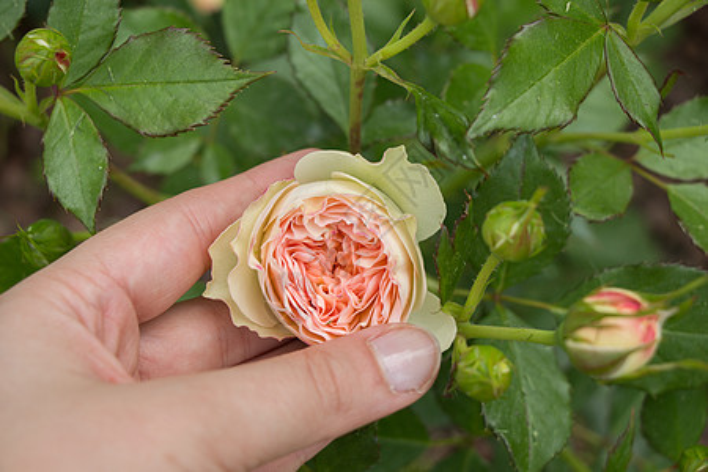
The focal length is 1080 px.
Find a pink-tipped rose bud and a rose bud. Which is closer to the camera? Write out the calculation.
Pink-tipped rose bud: at (612, 332), depth ~ 26.8 cm
Rose bud: at (334, 250), depth ~ 31.5 cm
Compare the depths: 26.8 < 31.5
Closer: pink-tipped rose bud
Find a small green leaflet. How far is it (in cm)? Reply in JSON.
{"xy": [164, 82], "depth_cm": 31.4}
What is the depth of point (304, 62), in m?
0.368
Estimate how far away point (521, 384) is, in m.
0.327
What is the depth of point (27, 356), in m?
0.280
